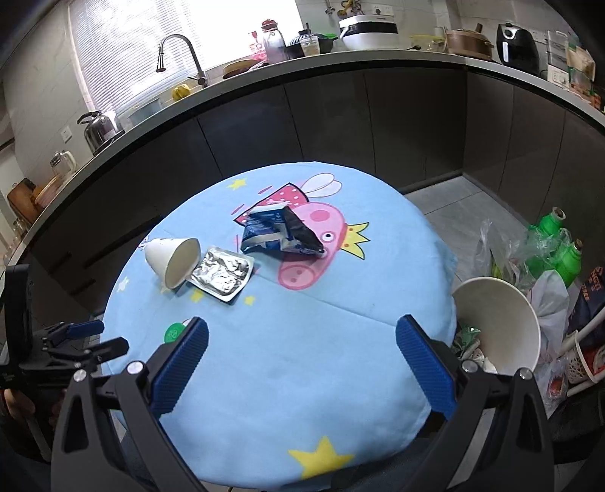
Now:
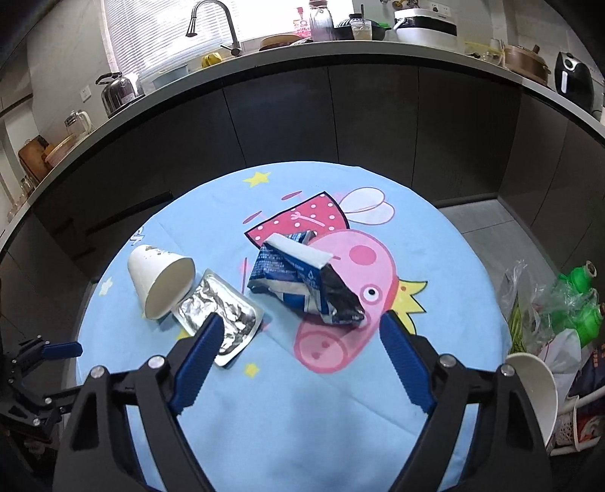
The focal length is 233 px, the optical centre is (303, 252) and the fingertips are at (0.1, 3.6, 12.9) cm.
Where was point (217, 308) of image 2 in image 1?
[220, 268]
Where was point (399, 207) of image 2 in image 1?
[345, 181]
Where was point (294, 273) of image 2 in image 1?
[271, 227]
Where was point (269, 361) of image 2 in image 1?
[261, 291]
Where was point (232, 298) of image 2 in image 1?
[230, 257]
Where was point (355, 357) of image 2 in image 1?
[321, 275]
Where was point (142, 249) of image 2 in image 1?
[157, 241]
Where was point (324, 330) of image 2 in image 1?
[298, 264]
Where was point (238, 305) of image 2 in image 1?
[235, 260]
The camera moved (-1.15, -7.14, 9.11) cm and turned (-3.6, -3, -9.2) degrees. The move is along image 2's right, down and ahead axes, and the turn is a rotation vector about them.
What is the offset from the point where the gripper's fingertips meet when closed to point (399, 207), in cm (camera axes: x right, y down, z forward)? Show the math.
Match in image 1: (345, 181)
Lens distortion: small
With the camera's turn undone = (345, 181) rotated by (3.6, 3, 9.2) degrees = (371, 173)
Disparity in y = 173 - 207 = -34 px
Pixels from centre = 173 - 252 = -79 px
Depth = (focal length * move down - pixels from centre * move ahead) / disparity = (233 * (-7.14) - (-79) * 9.11) / (-34) = (-1663.62 - (-719.69)) / (-34) = -943.93 / (-34) = 27.8 cm
Right of the camera ≈ 12.3 cm
Down from the camera ≈ -5.6 cm
Offset = (right, down, depth) - fingertips = (12.3, -5.6, 27.8) - (0.1, 3.6, 12.9) = (12.2, -9.2, 14.9) cm
Would closing now pinch that exact spot? no
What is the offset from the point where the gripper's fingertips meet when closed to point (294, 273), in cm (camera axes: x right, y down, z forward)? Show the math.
Match in image 1: (271, 227)
Lens distortion: small
With the camera's turn undone = (271, 227) rotated by (3.6, 3, 9.2) degrees = (289, 208)
Disparity in y = 208 - 273 = -65 px
Pixels from centre = 208 - 252 = -44 px
Depth = (focal length * move down - pixels from centre * move ahead) / disparity = (233 * (-7.14) - (-44) * 9.11) / (-65) = (-1663.62 - (-400.84)) / (-65) = -1262.78 / (-65) = 19.4 cm
Right of the camera = (x - centre x) * depth / focal length = (294 - 303) * 19.4 / 233 = -0.7 cm
Down from the camera = (y - centre y) * depth / focal length = (273 - 252) * 19.4 / 233 = 1.7 cm
Offset = (right, down, depth) - fingertips = (-0.7, 1.7, 19.4) - (0.1, 3.6, 12.9) = (-0.8, -1.9, 6.5) cm
Would closing now pinch that exact spot? no
